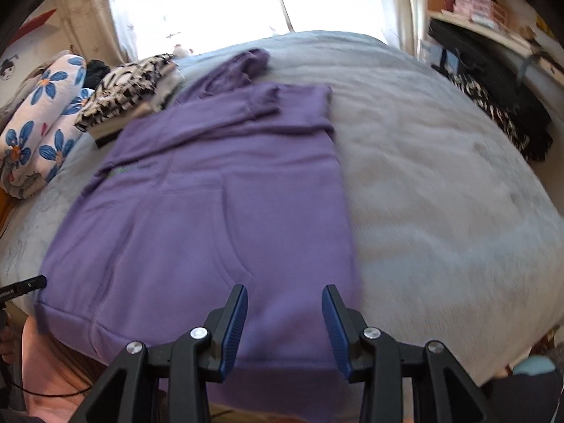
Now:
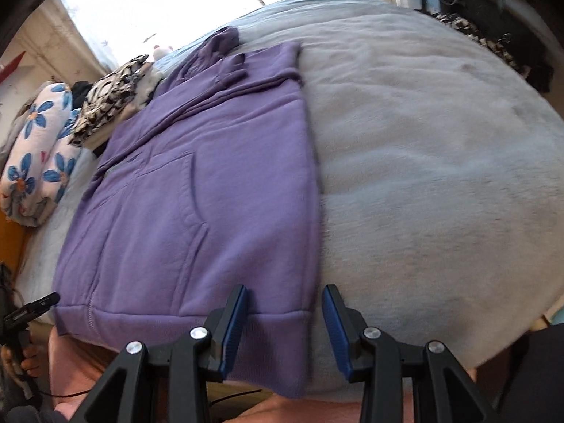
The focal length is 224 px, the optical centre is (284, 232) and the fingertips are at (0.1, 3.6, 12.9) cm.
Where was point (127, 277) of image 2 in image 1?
[151, 308]
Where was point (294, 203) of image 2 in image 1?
[339, 271]
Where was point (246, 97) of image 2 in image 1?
[278, 137]
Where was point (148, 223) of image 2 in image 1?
[172, 253]
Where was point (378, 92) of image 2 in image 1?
[403, 165]
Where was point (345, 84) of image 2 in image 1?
[374, 150]
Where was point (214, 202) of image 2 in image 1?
[253, 251]
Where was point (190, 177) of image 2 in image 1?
[224, 216]
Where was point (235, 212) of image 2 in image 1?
[278, 268]
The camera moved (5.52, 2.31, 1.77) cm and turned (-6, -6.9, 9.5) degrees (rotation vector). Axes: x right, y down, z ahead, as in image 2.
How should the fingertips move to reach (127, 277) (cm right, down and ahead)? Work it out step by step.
In image 1: (151, 308)
Lens distortion: too large to triangulate
Depth ≈ 16.5 cm
Right of the camera ≈ -14.3 cm
Down from the camera ≈ 4.0 cm
From the fingertips = (right, down, depth) - fingertips = (-14.3, 4.0, 16.5) - (0.1, 3.6, 12.9) = (-14.4, 0.4, 3.6) cm
Between the fingers? no
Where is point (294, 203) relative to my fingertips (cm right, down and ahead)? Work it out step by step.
In image 1: (339, 271)
Lens distortion: small
Corrected for the turn = (339, 271) rotated by (6, 6.9, -9.5) degrees = (372, 236)
Disparity in x = 372 - 294 = 78 px
Pixels from centre = 372 - 284 = 88 px
Depth = (focal length · move right - pixels from centre · move ahead) / disparity = (224 · 5.52 - 88 · 1.77) / 78 = (1236.48 - 155.76) / 78 = 1080.72 / 78 = 13.9 cm
Right of the camera = (x - centre x) · depth / focal length = (294 - 284) · 13.9 / 224 = 0.6 cm
Down from the camera = (y - centre y) · depth / focal length = (203 - 232) · 13.9 / 224 = -1.8 cm
From the fingertips = (right, down, depth) - fingertips = (0.6, -1.8, 13.9) - (0.1, 3.6, 12.9) = (0.5, -5.4, 1.0) cm
Between the fingers? no
